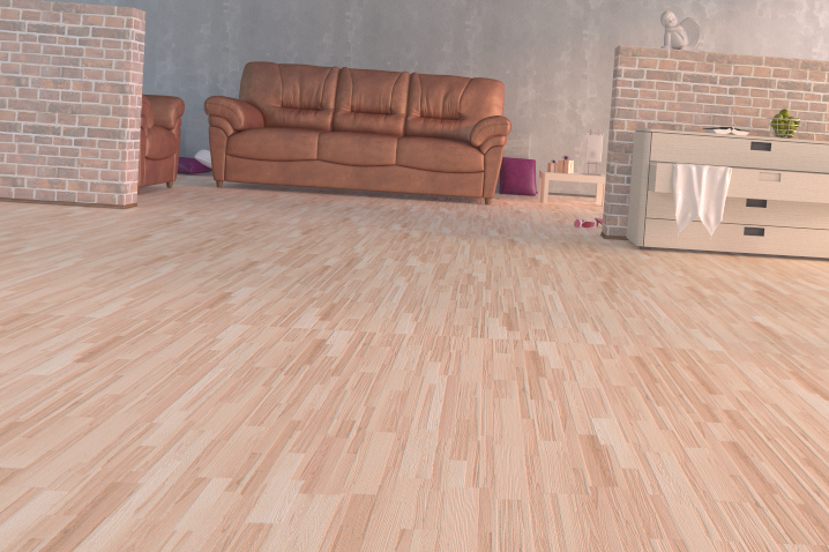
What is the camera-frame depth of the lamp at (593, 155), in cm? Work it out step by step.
Edge pixels: (595, 133), (593, 172)
True size across the line of sight ≈ 32.5 cm
Size in the image = √((595 - 593)² + (172 - 133)²) = 39 px
Focal length ≈ 1020 px
Depth = focal length × true size / size in the image = 1020 × 32.5 / 39 = 850.0 cm
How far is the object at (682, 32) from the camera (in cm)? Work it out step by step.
Edge pixels: (664, 30), (700, 30)
True size across the line of sight ≈ 19.4 cm
Size in the image = 700 - 664 = 36 px
Depth = focal length × true size / size in the image = 1020 × 19.4 / 36 = 549.7 cm
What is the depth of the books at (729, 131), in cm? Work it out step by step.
Edge pixels: (704, 129), (748, 131)
True size across the line of sight ≈ 23.1 cm
Size in the image = √((748 - 704)² + (131 - 129)²) = 44 px
Depth = focal length × true size / size in the image = 1020 × 23.1 / 44 = 535.5 cm
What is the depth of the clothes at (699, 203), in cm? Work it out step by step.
Edge pixels: (710, 165), (710, 236)
True size across the line of sight ≈ 34.3 cm
Size in the image = 236 - 165 = 71 px
Depth = focal length × true size / size in the image = 1020 × 34.3 / 71 = 492.8 cm
